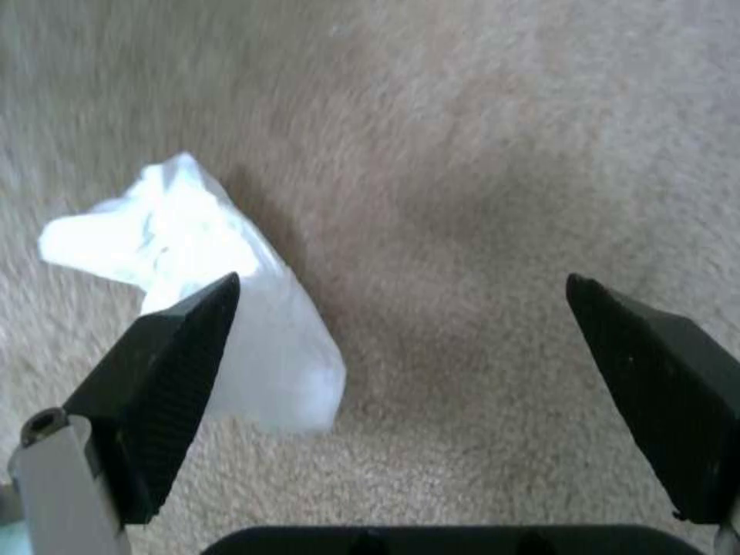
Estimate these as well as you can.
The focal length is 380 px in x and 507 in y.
Using depth, how far is the surface at 560,270 from the surface at 166,330? Tell me briefly.
=> Roughly 16.5 cm.
Checking: how far is the surface at 494,149 from my camera right now? Tell me briefly.
=> Around 18.1 cm.
Find the depth of the surface at 31,338. Tell me briefly.
=> Estimated at 17.4 cm.
Which of the surface at 37,102 and the surface at 166,330 is at the front, depth-wise? Tell me briefly.
=> The surface at 166,330 is closest.
Compare the depth of the surface at 150,464 and the surface at 560,270; which is closer to the camera? Tell me briefly.
=> The surface at 150,464 is nearer.
camera to the surface at 385,181 distance pls
Tell me briefly.
=> It's about 17.9 cm away.
Can you estimate how far the surface at 37,102 is from the surface at 150,464? Tell me briefly.
=> Roughly 18.0 cm.
